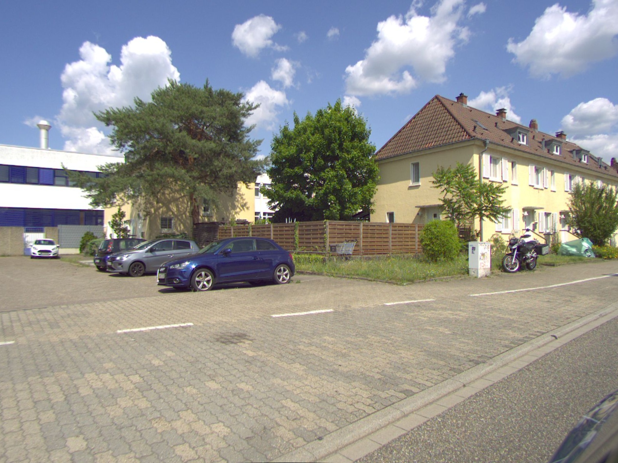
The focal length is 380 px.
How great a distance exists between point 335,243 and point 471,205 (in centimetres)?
753

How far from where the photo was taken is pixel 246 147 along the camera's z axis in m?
22.2

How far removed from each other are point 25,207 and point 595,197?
4626cm

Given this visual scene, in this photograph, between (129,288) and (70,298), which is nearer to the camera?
(70,298)

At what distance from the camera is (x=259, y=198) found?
54730mm

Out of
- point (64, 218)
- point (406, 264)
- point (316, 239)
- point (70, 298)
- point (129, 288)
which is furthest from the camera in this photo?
point (64, 218)

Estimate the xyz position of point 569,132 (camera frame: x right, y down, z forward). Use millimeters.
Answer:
(24877, -9121, 38064)

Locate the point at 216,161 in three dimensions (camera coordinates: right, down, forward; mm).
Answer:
(-5195, -3780, 21113)

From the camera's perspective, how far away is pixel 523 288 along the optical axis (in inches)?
396

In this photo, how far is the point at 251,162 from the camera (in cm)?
2117

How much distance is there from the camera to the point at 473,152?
70.4ft

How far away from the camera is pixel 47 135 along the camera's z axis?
4610cm

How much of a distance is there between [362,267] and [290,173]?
43.3 ft

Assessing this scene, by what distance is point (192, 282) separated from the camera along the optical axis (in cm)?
937

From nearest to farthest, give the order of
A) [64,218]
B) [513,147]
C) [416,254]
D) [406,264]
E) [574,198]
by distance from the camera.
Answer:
1. [406,264]
2. [416,254]
3. [513,147]
4. [574,198]
5. [64,218]

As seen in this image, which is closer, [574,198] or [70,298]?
[70,298]

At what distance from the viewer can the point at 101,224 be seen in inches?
1556

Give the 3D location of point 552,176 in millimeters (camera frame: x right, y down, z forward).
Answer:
(16544, -3654, 27109)

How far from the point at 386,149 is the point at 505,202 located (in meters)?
8.10

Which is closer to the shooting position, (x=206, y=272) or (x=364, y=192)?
(x=206, y=272)

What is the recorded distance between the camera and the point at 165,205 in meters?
25.0

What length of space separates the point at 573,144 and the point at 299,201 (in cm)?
2842

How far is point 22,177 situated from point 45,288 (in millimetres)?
33235
